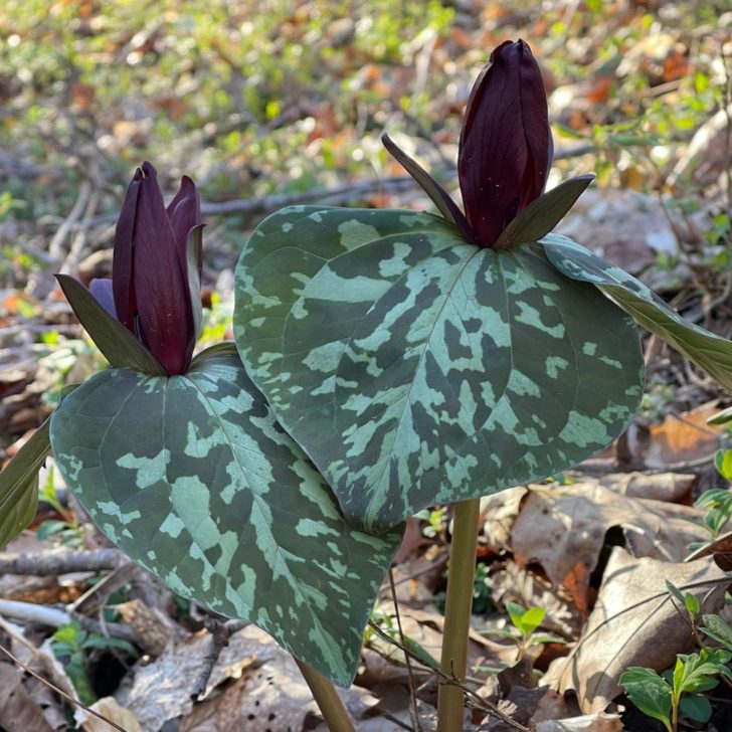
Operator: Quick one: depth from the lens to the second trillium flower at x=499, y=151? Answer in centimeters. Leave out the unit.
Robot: 31.9
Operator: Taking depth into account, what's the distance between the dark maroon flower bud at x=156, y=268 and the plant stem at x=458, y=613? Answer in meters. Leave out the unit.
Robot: 0.108
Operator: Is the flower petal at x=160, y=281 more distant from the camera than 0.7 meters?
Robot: no
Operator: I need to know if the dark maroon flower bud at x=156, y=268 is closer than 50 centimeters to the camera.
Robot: yes
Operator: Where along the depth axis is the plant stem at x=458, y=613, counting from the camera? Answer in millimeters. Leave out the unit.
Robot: 336
